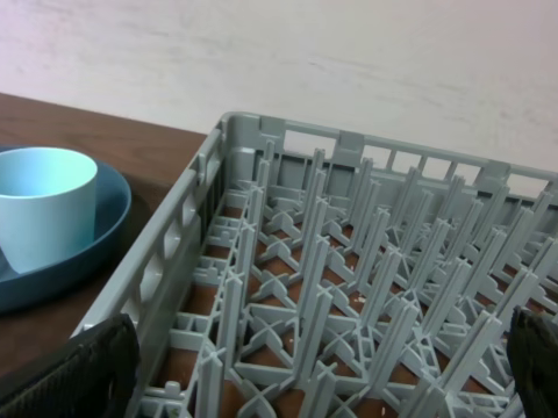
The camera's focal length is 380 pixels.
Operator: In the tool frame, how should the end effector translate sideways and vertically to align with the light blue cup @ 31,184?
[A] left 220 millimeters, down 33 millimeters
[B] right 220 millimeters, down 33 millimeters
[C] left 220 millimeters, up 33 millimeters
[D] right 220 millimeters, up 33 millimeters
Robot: A
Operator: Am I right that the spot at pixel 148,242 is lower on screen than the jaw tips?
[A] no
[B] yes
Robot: A
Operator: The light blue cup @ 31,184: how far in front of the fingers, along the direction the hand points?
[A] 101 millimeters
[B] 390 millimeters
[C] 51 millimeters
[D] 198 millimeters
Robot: D
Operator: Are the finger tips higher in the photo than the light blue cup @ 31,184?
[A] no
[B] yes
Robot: A
